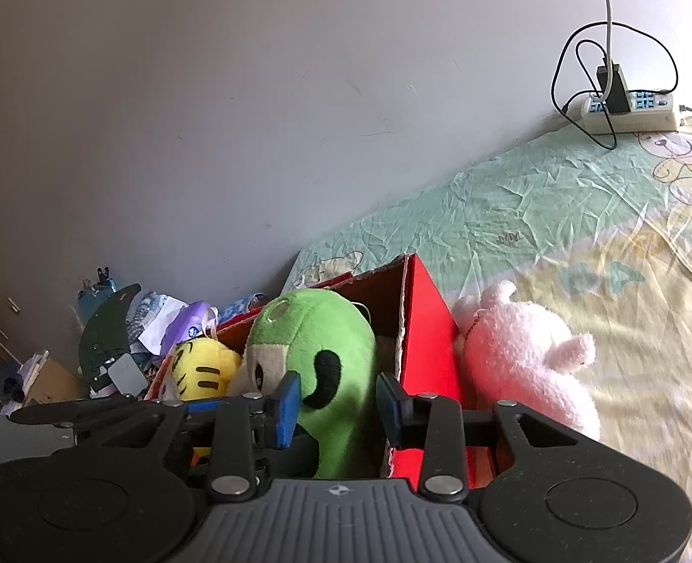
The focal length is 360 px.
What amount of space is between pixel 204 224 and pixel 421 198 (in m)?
0.450

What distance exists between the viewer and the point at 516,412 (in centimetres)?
7.9

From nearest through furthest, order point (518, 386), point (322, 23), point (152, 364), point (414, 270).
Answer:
1. point (518, 386)
2. point (414, 270)
3. point (322, 23)
4. point (152, 364)

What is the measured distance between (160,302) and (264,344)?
70.5 cm

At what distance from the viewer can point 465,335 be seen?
0.839 feet

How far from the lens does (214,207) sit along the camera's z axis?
698mm

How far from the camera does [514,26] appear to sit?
408mm

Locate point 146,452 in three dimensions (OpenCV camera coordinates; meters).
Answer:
(-0.040, 0.034, 0.059)

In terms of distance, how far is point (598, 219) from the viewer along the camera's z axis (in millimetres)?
316

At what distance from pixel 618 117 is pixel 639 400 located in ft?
1.327

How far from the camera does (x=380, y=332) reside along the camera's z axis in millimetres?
277

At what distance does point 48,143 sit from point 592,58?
116.2 centimetres

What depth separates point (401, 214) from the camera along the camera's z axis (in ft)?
1.911

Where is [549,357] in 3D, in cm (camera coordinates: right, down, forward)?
(12.7, 4.6, 19.7)

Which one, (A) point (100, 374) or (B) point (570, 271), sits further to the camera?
(A) point (100, 374)

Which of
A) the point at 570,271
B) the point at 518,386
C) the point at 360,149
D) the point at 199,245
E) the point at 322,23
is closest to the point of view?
the point at 518,386

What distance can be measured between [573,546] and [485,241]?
404 mm

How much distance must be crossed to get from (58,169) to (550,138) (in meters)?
1.077

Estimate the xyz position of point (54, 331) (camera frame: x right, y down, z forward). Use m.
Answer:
(-1.236, 0.202, 1.168)

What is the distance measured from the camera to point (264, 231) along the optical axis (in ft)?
2.360

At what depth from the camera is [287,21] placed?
1.499 ft

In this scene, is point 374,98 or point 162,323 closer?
point 374,98

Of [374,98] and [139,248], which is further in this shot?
[139,248]
